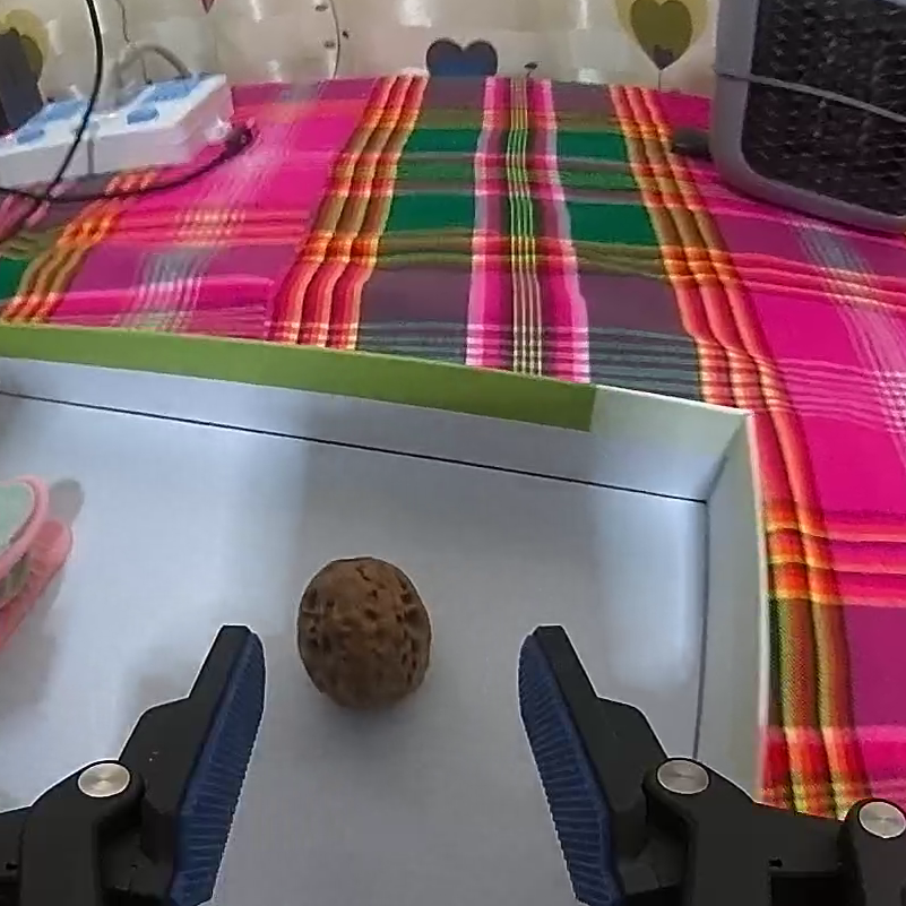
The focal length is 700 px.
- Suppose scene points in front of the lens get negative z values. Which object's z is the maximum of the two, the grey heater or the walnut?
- the walnut
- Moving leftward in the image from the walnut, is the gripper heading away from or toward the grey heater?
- away from
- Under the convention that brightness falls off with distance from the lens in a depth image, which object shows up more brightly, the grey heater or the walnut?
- the walnut
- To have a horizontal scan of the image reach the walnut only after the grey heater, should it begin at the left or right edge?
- right
